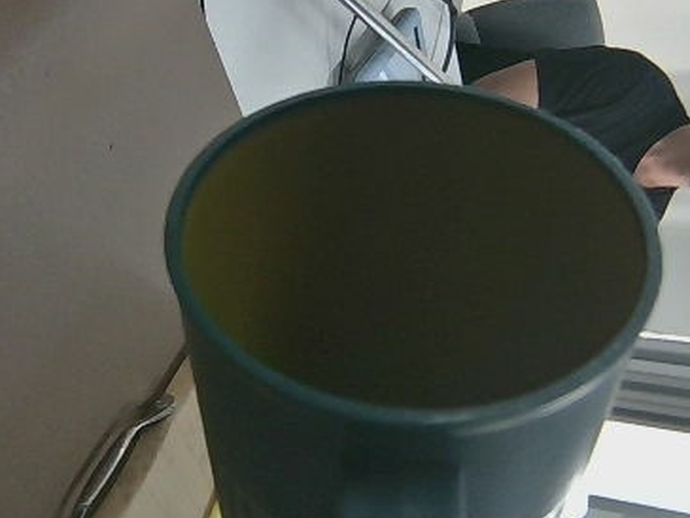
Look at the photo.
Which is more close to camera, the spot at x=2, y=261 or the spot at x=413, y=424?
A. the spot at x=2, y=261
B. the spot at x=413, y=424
B. the spot at x=413, y=424
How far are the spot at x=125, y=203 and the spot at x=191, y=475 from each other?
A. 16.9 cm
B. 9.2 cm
A. 16.9 cm
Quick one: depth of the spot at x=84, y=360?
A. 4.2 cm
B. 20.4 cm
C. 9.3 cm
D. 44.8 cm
D. 44.8 cm
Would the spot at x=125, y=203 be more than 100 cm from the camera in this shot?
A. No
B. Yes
A. No
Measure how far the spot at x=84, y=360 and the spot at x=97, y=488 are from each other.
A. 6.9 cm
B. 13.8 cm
A. 6.9 cm
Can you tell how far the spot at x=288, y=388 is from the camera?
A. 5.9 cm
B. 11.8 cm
B. 11.8 cm
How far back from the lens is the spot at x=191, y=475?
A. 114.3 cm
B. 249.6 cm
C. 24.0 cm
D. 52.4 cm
D. 52.4 cm
